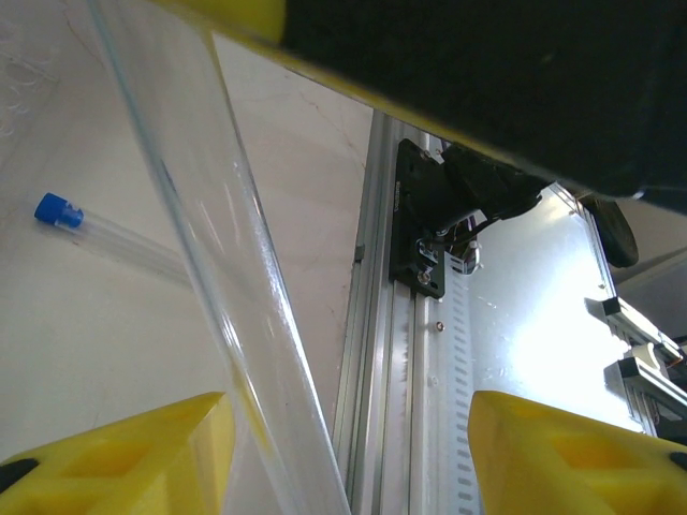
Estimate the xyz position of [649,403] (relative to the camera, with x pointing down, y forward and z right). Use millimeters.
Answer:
(243, 689, 505)

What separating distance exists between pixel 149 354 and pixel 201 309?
0.042 meters

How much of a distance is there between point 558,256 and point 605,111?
0.734 meters

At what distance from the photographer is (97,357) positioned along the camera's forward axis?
0.222 m

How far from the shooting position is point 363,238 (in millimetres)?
403

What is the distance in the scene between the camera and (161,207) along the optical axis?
0.279m

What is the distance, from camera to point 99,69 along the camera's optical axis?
0.960 feet

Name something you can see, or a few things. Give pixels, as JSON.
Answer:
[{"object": "clear tube", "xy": [209, 241]}]

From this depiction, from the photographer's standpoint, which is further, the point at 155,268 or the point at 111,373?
the point at 155,268

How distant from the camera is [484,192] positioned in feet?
1.244

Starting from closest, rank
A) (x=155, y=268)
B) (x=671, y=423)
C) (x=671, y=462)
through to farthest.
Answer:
1. (x=671, y=462)
2. (x=155, y=268)
3. (x=671, y=423)

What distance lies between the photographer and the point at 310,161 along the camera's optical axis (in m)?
0.395

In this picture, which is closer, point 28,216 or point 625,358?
point 28,216

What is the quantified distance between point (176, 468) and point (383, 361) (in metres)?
0.299

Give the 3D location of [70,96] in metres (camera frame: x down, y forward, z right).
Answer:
(-0.105, 0.271, -0.178)

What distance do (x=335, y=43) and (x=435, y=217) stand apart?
0.410 m

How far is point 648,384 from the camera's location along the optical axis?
2.175 ft

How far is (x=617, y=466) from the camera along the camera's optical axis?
66mm
